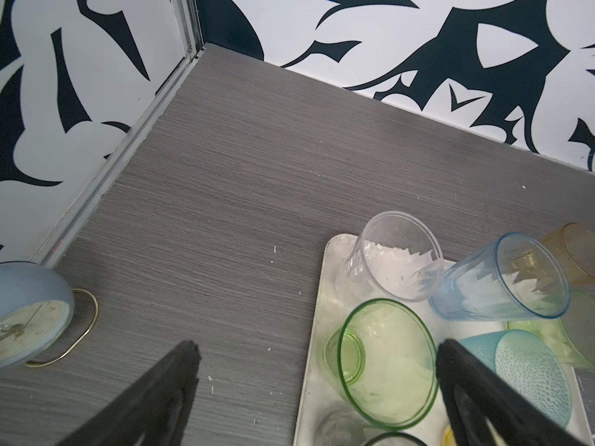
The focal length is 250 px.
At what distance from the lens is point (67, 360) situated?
278mm

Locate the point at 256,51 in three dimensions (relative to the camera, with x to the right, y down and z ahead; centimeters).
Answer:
(-8.3, -33.1, 50.8)

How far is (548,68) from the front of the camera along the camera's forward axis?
0.410 metres

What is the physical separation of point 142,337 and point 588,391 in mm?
609

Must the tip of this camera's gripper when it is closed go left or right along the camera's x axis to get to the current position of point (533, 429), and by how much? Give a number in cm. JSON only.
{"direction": "right", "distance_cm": 4.8}

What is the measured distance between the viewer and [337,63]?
49.0 centimetres

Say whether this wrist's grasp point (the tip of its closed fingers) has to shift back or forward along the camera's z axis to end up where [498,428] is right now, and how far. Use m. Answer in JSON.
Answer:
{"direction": "back", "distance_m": 0.034}

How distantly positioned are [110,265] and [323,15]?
1.623 ft

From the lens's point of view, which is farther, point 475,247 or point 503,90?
point 503,90

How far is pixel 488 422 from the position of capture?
0.067 metres

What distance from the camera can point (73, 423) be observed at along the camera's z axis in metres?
0.260

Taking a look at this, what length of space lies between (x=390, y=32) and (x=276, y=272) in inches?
17.28

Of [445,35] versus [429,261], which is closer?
[429,261]

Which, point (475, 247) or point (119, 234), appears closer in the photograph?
point (119, 234)

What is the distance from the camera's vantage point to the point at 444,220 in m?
0.420

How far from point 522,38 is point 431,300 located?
0.442 meters

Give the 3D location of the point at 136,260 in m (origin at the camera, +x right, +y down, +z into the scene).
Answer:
(-0.200, 0.043, 0.326)

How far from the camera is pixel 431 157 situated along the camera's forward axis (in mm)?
479

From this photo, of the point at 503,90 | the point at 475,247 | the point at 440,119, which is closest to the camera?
the point at 475,247

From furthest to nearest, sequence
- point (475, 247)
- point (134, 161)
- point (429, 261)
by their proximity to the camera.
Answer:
point (475, 247), point (134, 161), point (429, 261)

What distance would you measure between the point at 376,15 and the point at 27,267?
561 mm

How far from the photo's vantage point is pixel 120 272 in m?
0.318

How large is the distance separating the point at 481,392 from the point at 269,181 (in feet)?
1.183

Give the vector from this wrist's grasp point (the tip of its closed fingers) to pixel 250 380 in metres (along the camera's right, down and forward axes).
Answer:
(-0.059, 0.119, 0.194)

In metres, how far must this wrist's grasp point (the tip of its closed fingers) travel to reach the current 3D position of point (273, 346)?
0.232

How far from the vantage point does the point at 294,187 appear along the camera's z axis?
0.402 meters

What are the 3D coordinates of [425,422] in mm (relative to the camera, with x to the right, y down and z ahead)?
(153, 223, 294)
